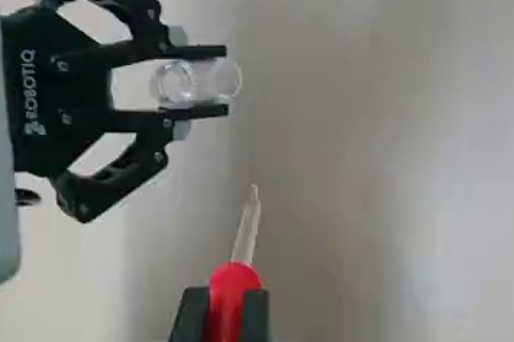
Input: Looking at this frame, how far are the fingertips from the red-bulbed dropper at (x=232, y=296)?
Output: 0.4 inches.
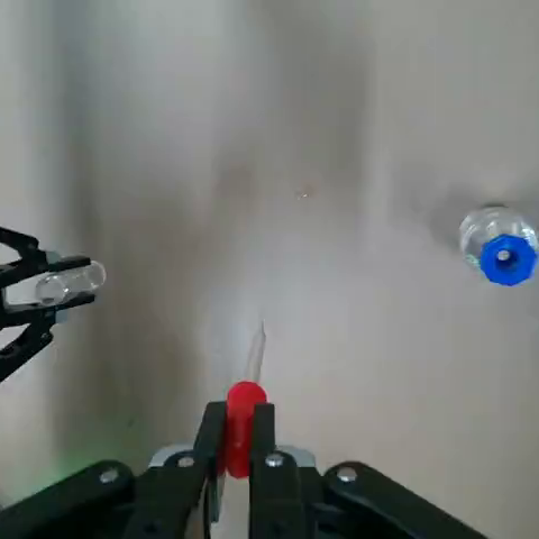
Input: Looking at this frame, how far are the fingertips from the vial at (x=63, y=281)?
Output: 11.0 inches.
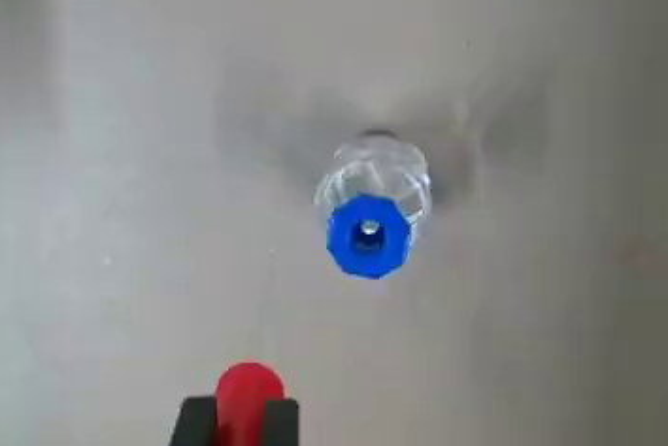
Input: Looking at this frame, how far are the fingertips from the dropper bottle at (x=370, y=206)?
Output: 6.3 inches.
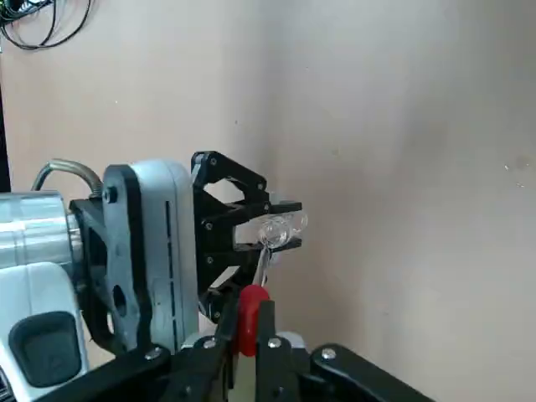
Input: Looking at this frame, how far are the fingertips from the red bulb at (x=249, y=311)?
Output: 0.6 inches.
